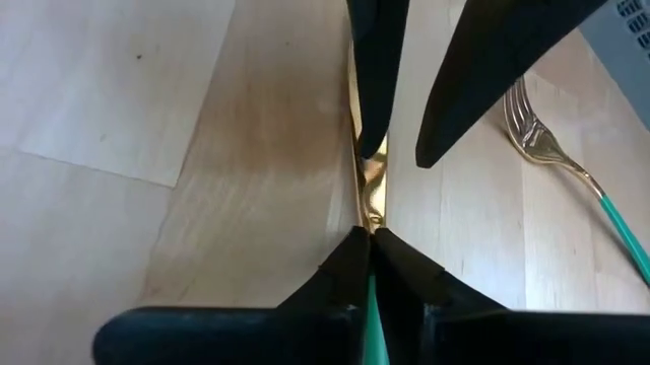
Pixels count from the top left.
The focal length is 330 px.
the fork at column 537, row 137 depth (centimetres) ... 15.6
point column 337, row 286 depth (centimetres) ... 6.5
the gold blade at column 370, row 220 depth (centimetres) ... 11.2
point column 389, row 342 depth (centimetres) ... 7.9
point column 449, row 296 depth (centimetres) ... 6.1
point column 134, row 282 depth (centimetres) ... 8.6
